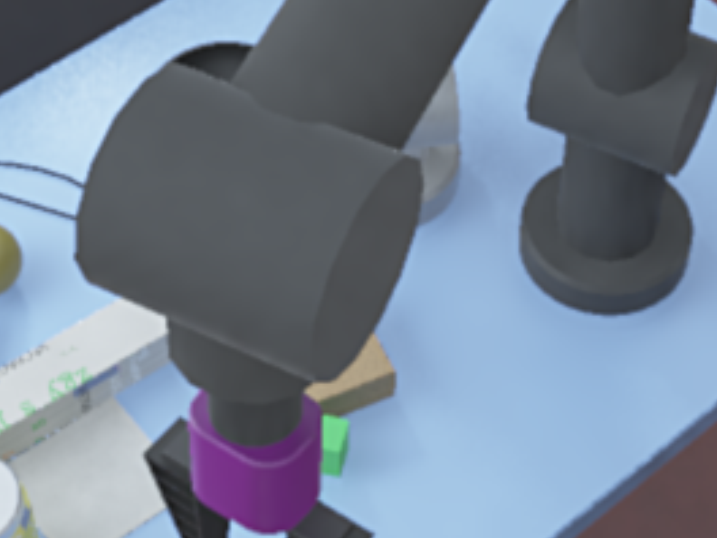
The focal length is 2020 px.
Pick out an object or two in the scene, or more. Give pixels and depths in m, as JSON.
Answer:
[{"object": "tile", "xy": [90, 482], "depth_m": 1.404}]

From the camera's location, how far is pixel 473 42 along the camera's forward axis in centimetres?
164.5

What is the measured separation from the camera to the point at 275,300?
0.769 meters

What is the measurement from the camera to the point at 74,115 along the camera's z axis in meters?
1.602

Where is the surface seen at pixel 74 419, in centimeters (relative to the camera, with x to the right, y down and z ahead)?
(-19.8, 10.5, 143.5)

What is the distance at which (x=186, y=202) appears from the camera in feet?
2.546

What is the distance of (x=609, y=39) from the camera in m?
1.283

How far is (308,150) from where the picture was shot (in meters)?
0.780

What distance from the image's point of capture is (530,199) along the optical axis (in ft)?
4.933

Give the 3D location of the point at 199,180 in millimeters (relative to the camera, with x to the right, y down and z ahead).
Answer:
(-61, -34, 777)

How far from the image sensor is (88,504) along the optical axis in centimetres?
139.4
